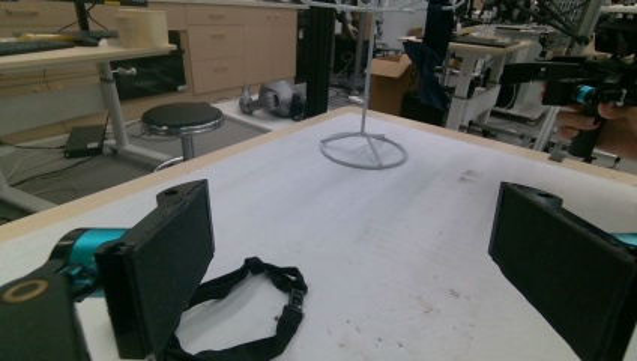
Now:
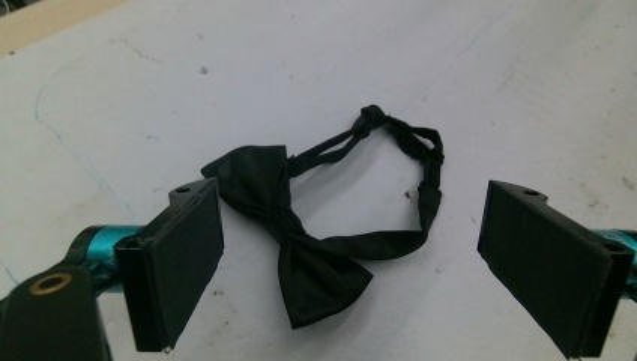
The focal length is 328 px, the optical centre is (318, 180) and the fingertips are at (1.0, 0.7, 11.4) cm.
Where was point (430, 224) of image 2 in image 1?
[290, 337]
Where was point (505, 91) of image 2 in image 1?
[361, 240]
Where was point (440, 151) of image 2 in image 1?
[302, 281]
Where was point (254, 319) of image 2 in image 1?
out of view
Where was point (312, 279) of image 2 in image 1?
out of view
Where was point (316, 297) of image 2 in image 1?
out of view
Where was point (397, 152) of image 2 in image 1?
[272, 289]
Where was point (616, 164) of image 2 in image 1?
[445, 281]
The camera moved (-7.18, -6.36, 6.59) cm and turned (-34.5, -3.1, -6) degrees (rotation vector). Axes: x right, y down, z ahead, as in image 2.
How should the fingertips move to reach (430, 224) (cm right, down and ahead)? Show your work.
In image 1: (290, 337)
Lens distortion: small
Without the rotation = (290, 337) rotated by (34.5, 3.1, 6) degrees = (305, 126)
Parallax in x = 305 − 430 = -125 px
Pixels from centre = 305 − 318 = -13 px
Depth = (focal length × move right − pixels from centre × move ahead) / parallax = (328 × (-7.18) − (-13) × 6.59) / (-125) = (-2355.04 − (-85.67)) / (-125) = -2269.37 / (-125) = 18.2 cm
Right of the camera = (x − centre x) × depth / focal length = (430 − 318) × 18.2 / 328 = 6.2 cm
Down from the camera = (y − centre y) × depth / focal length = (224 − 180) × 18.2 / 328 = 2.4 cm
Offset = (right, down, depth) − fingertips = (6.2, 2.4, 18.2) − (1.0, 0.7, 11.4) = (5.2, 1.7, 6.8) cm
Would closing now pinch that exact spot? no
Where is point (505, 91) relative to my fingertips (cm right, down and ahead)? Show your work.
In image 1: (361, 240)
Lens distortion: small
Without the rotation = (361, 240) rotated by (34.5, 3.1, 6) degrees = (388, 39)
Parallax in x = 388 − 505 = -117 px
Pixels from centre = 388 − 318 = 70 px
Depth = (focal length × move right − pixels from centre × move ahead) / parallax = (328 × (-7.18) − 70 × 6.59) / (-117) = (-2355.04 − 461.3) / (-117) = -2816.34 / (-117) = 24.1 cm
Right of the camera ≈ 13.9 cm
Down from the camera ≈ -6.7 cm
Offset = (right, down, depth) − fingertips = (13.9, -6.7, 24.1) − (1.0, 0.7, 11.4) = (12.9, -7.4, 12.7) cm
Would closing now pinch that exact spot? no
